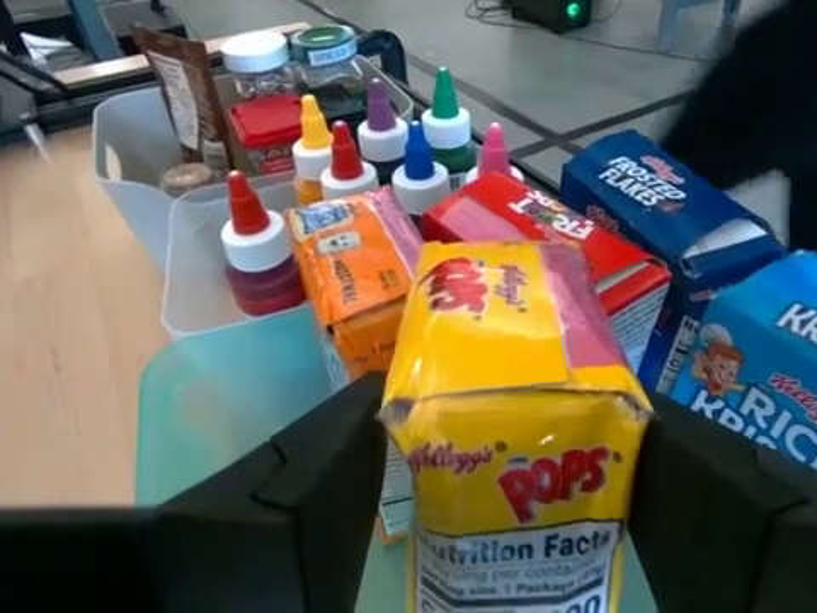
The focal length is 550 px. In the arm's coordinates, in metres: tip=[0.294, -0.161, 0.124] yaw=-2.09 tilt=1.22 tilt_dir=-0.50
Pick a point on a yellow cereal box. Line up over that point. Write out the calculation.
Yellow cereal box: pixel (514, 411)
Going straight down, the gripper lands at: (500, 397)
Error right in the image ≈ -0.001 m
Error up in the image ≈ -0.021 m
Image right, in the arm's axes = (cos(yaw), sin(yaw)) = (cos(-2.09), sin(-2.09)) = (-0.496, -0.868)
Image up, in the arm's axes = (-sin(yaw), cos(yaw)) = (0.868, -0.496)
Move = error right × image right + error up × image up = -0.001 × (-0.496, -0.868) + (-0.021) × (0.868, -0.496) = (-0.018, 0.011) m
Goal = tip + move = (0.294, -0.161) + (-0.018, 0.011) = (0.276, -0.150) m
Length of the move = √((-0.018)² + 0.011²) = 0.021 m
Lined up already (within 0.02 m)? 0.021 ≥ 0.02, so no
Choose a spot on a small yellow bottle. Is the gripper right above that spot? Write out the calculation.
Small yellow bottle: pixel (310, 150)
Going straight down, the gripper lands at: (500, 397)
Error right in the image ≈ -0.082 m
Error up in the image ≈ 0.195 m
Image right, in the arm's axes = (cos(yaw), sin(yaw)) = (cos(-2.09), sin(-2.09)) = (-0.496, -0.868)
Image up, in the arm's axes = (-sin(yaw), cos(yaw)) = (0.868, -0.496)
Move = error right × image right + error up × image up = -0.082 × (-0.496, -0.868) + 0.195 × (0.868, -0.496) = (0.210, -0.026) m
Goal = tip + move = (0.294, -0.161) + (0.210, -0.026) = (0.504, -0.187) m
Length of the move = √(0.210² + (-0.026)²) = 0.212 m
Lined up (within 0.02 m)? 0.212 ≥ 0.02, so no
